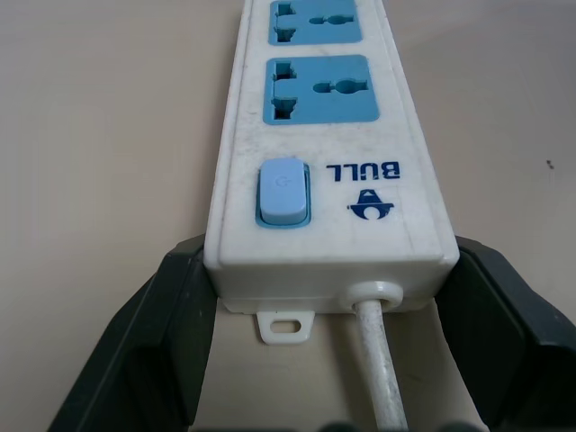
Input: Could you estimate how far the surface at (329, 137) is from the camera?
[a] 4.8 cm
[b] 6.8 cm
[c] 9.8 cm
Output: c
Input: Work out how far the surface at (284, 144) is from the camera's viewpoint.
[a] 9.7 cm
[b] 19.6 cm
[c] 4.8 cm
[d] 39.3 cm
Output: a
Input: What's the distance from my viewpoint to the pale blue rocker switch at (283, 191)?
[a] 47.2 cm
[b] 14.9 cm
[c] 26.5 cm
[d] 8.3 cm
Output: d
Input: Which one's nearer, the surface at (415, 232) or the surface at (286, 122)?
[a] the surface at (415, 232)
[b] the surface at (286, 122)
Output: a
